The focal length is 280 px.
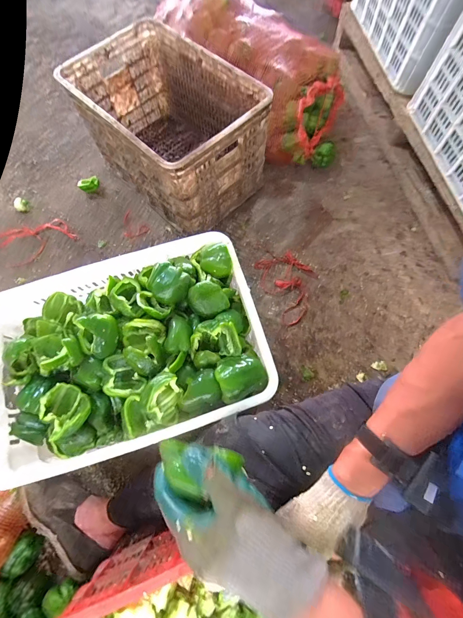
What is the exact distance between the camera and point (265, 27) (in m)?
0.871

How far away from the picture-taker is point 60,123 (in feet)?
3.480

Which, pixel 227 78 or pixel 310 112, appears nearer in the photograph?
pixel 227 78

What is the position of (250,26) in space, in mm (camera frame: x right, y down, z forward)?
(59, -862, 853)

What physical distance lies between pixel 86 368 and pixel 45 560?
0.504 metres

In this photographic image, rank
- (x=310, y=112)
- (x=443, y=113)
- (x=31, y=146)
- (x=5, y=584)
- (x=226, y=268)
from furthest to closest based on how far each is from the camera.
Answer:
1. (x=31, y=146)
2. (x=310, y=112)
3. (x=443, y=113)
4. (x=5, y=584)
5. (x=226, y=268)

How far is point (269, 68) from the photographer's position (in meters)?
0.841

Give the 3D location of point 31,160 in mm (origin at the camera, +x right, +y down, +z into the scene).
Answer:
(-730, -541, 1018)

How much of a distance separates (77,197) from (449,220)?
1183mm

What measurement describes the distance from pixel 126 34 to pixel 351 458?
1170 millimetres

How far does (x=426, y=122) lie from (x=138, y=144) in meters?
0.813

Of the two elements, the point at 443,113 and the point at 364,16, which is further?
the point at 364,16

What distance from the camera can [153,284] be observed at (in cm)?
55.9

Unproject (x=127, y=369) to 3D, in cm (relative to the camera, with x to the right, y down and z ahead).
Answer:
(-20.0, 11.7, 53.7)

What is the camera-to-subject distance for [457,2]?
69.8 centimetres

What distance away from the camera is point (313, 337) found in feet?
2.619

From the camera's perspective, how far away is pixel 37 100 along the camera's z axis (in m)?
1.115

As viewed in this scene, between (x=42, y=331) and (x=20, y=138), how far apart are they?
91.7 centimetres

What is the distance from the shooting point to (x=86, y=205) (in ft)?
3.104

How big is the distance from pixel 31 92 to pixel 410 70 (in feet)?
4.546

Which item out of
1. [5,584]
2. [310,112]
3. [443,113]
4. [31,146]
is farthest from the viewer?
[31,146]

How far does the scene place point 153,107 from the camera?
1.008 metres

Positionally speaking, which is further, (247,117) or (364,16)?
(364,16)
